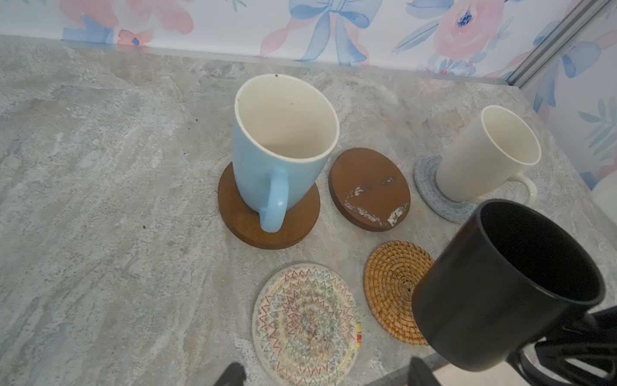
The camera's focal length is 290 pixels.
<question>The black mug at pixel column 505, row 286 closer than 8 cm to the lens? Reply YES or NO.</question>
<answer>NO.</answer>
<question>camera to the rattan coaster at pixel column 393, row 290 distance pls
(Unit: cm) Leave out the unit.</question>
<answer>30.3</answer>
<question>What depth would a depth sensor at the camera report for point column 150, row 53 (cm)? Leave out the unit.</question>
<answer>37.4</answer>
<question>Estimate depth: point column 27, row 224. (Unit: cm) Leave out the unit.</question>
<answer>24.6</answer>
<question>Point column 453, row 110 — depth (cm)? Leave out the unit.</question>
<answer>51.8</answer>
<question>How long would a straight line from the rattan coaster at pixel column 393, row 290 to the black mug at pixel column 505, row 286 be (cm)? Leave out the unit.</question>
<answer>15.0</answer>
